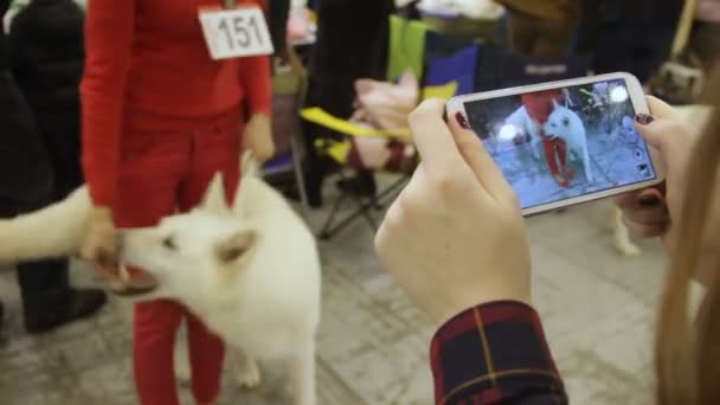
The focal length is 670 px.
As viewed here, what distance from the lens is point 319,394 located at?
186 centimetres

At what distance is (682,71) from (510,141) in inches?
89.8

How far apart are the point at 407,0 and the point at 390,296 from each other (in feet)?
5.51

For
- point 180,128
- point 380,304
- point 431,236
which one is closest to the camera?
point 431,236

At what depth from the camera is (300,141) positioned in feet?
9.16

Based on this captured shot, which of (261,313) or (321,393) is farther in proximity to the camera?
(321,393)

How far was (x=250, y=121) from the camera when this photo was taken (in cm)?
149

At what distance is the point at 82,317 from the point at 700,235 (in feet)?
6.95

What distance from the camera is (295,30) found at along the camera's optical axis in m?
2.84

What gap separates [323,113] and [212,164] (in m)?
0.99

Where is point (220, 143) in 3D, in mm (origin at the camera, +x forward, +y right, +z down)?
(1453, -302, -127)

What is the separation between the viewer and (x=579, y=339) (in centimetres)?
211

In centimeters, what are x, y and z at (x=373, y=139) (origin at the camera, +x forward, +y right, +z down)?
(238, 5, -23)

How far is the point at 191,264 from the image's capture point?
145 cm

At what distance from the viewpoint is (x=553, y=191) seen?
2.38 feet

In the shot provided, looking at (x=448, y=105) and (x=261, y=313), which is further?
(x=261, y=313)

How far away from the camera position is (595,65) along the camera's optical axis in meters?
2.93

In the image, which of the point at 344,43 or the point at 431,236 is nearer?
the point at 431,236

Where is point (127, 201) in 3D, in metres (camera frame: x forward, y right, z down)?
(1.42, -0.49, 0.00)

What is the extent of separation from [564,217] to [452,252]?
97.7 inches

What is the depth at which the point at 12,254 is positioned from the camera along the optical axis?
152 cm

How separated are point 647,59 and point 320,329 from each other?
1.85 m

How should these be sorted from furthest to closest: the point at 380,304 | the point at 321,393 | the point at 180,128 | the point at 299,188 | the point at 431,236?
the point at 299,188 → the point at 380,304 → the point at 321,393 → the point at 180,128 → the point at 431,236
